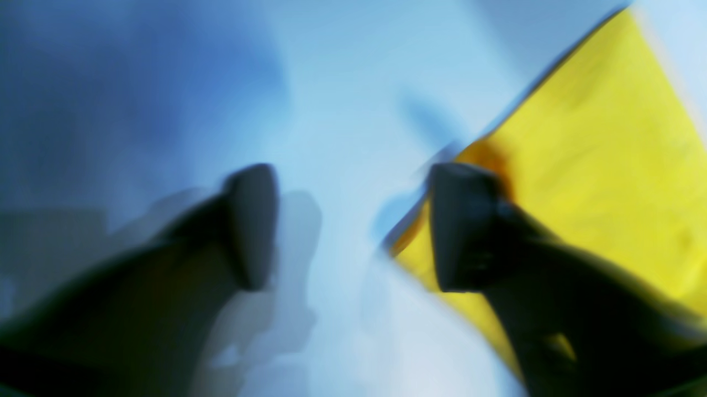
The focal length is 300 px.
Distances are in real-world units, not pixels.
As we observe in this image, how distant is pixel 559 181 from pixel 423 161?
12.4cm

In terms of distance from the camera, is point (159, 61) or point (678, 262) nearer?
point (159, 61)

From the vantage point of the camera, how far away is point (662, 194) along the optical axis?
27.7 centimetres

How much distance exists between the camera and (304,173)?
20.7cm

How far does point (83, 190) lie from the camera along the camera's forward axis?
16.5cm

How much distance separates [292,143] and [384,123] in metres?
0.07

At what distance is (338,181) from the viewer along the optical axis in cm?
21.4

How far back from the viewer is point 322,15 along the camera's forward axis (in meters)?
0.21

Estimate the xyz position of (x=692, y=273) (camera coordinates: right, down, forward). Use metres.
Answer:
(0.305, 0.066, 0.268)

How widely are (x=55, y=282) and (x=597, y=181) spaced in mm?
391

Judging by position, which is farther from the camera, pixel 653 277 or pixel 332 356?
pixel 653 277

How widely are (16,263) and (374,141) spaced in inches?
8.54

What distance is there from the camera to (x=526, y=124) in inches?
9.90

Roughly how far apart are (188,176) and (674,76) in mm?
463

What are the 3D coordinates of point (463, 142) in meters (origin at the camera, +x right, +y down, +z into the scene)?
(0.081, -0.047, 0.236)

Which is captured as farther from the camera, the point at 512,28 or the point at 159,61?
the point at 512,28

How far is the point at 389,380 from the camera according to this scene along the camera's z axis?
19.5cm

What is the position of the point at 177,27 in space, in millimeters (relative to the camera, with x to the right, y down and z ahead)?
(-113, -109, 185)

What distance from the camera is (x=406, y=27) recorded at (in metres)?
0.23

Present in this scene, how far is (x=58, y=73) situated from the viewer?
164 mm

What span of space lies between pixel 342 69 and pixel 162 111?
119mm
